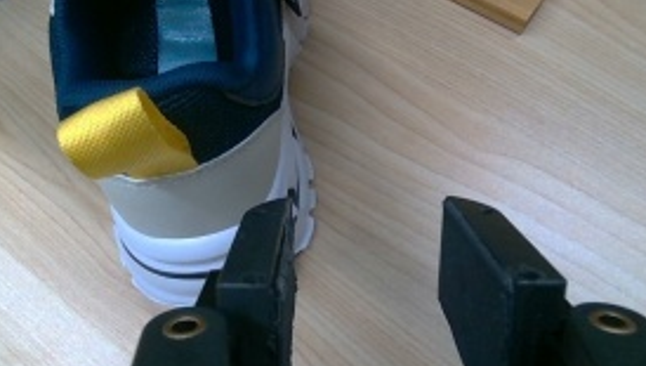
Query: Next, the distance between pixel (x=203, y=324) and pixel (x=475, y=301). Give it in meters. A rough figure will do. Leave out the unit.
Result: 0.04
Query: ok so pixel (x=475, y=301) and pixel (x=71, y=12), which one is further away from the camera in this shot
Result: pixel (x=71, y=12)
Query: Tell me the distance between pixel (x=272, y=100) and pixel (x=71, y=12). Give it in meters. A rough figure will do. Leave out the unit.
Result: 0.07
